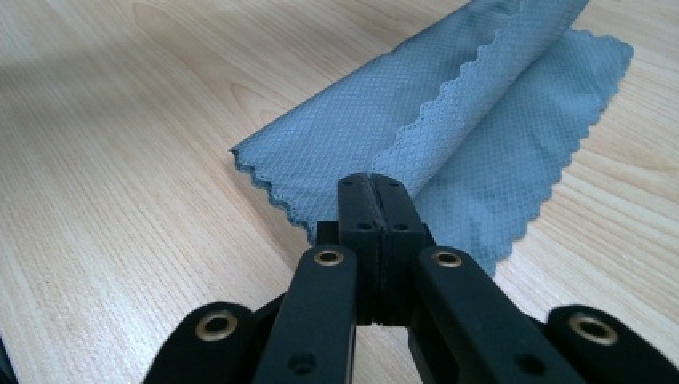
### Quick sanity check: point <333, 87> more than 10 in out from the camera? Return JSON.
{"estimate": false}

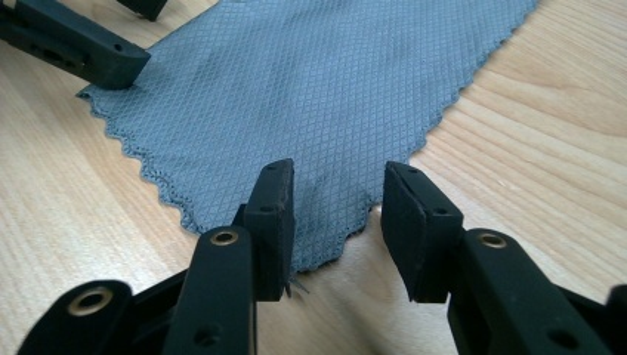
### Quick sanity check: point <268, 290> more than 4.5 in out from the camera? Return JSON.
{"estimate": false}

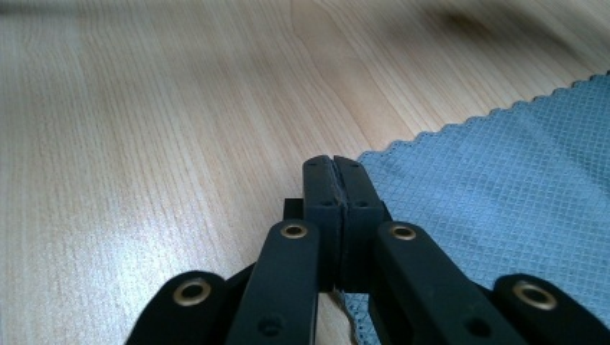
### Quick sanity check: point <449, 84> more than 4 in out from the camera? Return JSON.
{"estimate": true}

